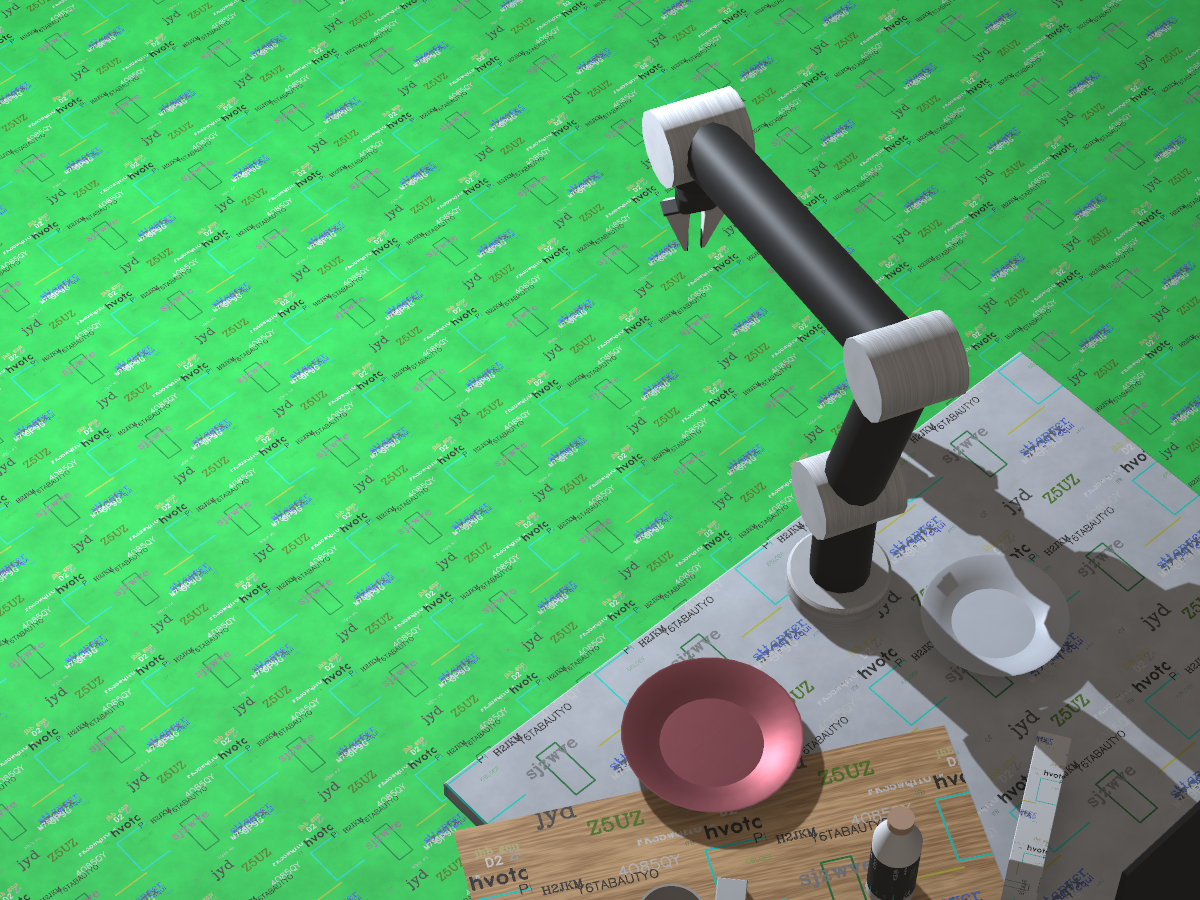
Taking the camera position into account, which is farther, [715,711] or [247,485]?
[247,485]

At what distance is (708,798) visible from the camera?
402.6cm

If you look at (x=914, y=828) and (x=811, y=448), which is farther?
(x=811, y=448)

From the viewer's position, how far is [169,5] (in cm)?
597.7

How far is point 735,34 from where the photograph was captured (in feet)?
19.542

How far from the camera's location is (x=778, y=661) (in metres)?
4.158

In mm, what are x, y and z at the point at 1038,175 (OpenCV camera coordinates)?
(728, -456, 5772)

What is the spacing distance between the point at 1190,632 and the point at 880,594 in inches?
14.89

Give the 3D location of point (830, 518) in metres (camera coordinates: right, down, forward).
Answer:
(0.266, 0.079, 4.017)

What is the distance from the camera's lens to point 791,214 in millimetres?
3930

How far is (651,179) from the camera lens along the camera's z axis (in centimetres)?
575.4

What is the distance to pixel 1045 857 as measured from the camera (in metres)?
3.888

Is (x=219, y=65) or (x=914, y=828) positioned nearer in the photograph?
(x=914, y=828)

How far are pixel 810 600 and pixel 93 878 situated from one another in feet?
4.300

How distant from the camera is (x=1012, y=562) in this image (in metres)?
4.226

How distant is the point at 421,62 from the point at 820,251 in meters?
2.152

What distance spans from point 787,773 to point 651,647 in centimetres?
24.6

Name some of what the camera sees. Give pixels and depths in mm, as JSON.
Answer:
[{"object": "box", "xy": [1036, 817], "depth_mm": 3918}, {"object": "plate", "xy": [995, 615], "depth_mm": 4198}]
